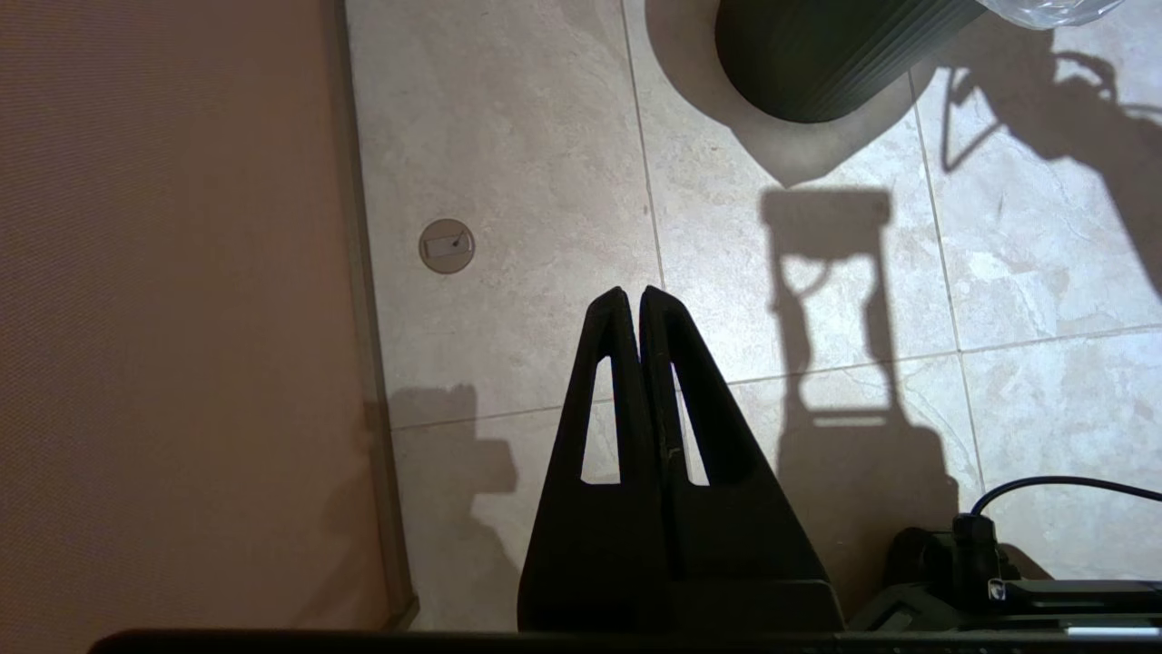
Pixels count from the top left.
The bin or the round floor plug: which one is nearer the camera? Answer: bin
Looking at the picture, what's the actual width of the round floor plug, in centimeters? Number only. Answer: 5.8
